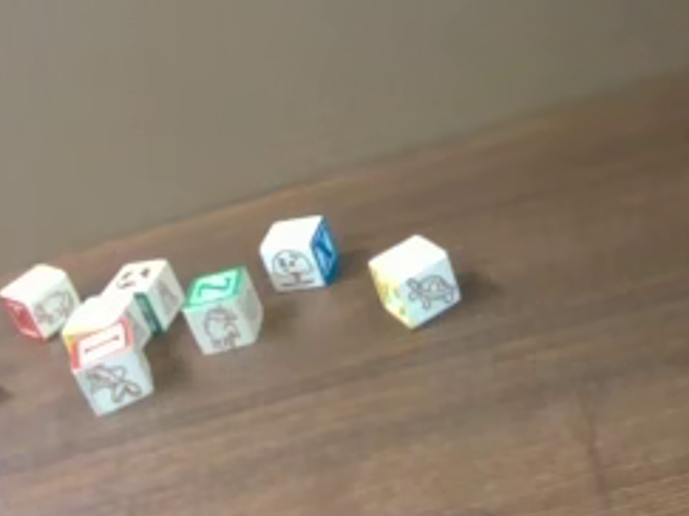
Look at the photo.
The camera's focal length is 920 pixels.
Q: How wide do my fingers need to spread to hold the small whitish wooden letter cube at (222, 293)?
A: 3.8 centimeters
